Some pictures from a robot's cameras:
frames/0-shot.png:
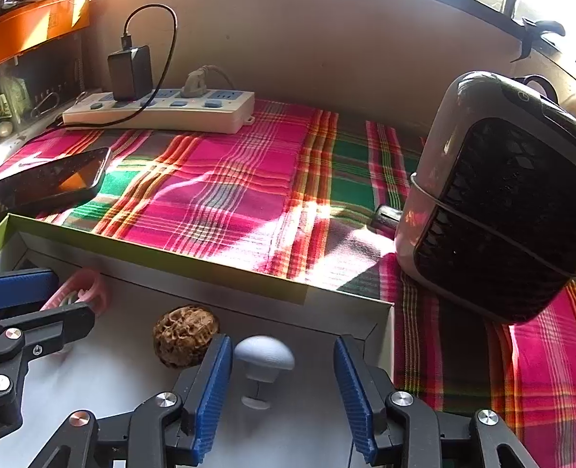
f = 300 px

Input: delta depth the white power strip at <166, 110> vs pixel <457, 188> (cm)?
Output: Roughly 15.6 cm.
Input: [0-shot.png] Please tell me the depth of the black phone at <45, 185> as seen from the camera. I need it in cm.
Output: It's about 19.8 cm away.
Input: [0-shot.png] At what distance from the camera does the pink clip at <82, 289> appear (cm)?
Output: Roughly 12.5 cm from the viewpoint.
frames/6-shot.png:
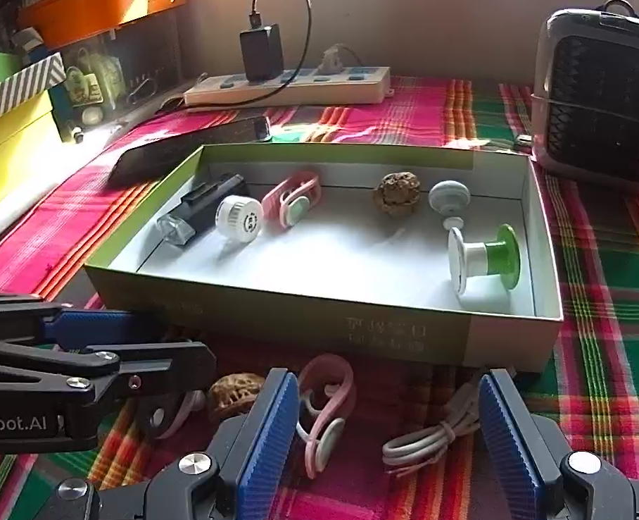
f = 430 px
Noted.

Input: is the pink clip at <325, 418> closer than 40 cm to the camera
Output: yes
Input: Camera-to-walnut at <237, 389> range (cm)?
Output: That's 16.4 cm.
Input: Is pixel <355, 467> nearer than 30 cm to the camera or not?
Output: yes
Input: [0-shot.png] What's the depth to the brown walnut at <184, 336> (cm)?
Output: Looks like 10.6 cm.
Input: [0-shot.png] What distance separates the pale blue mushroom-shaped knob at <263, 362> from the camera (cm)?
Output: About 10.8 cm from the camera.
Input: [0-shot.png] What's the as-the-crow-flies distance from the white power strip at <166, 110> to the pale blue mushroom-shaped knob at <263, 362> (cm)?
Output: Roughly 27.7 cm in a straight line.
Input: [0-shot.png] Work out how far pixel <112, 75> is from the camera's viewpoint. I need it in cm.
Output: About 27.6 cm from the camera.
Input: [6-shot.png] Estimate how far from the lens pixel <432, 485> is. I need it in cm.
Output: 14.1 cm or so.
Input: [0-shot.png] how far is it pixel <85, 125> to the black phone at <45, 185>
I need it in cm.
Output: Best guess: 14.2 cm.
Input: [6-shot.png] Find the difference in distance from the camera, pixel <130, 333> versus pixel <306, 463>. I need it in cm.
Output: The gap is 5.4 cm.
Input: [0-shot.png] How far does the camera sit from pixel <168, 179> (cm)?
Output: About 22.2 cm.
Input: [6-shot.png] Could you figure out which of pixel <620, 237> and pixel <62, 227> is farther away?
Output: Pixel <62, 227> lies farther out.
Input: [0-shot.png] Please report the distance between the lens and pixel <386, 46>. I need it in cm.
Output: Approximately 31.6 cm.
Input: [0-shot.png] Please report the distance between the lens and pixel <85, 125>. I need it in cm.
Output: The depth is 29.6 cm.
